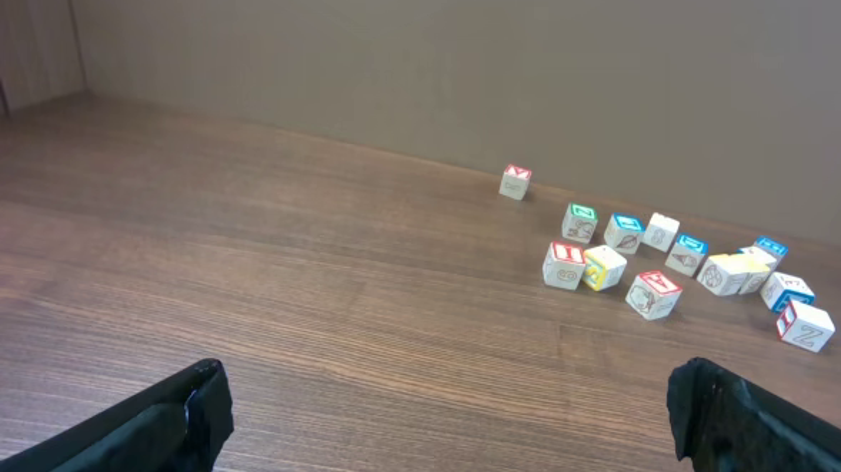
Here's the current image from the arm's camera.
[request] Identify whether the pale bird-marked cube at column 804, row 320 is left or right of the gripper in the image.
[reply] It's right for the pale bird-marked cube at column 804, row 320.
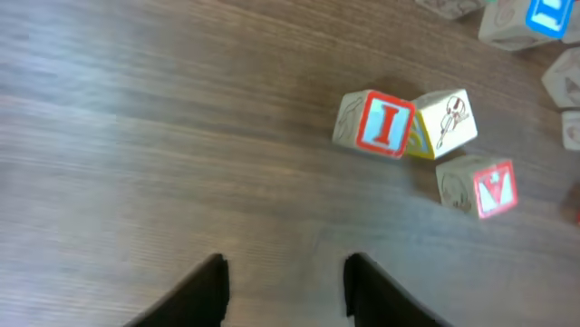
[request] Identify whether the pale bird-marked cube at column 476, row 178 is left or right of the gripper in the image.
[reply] It's right for the pale bird-marked cube at column 476, row 178.
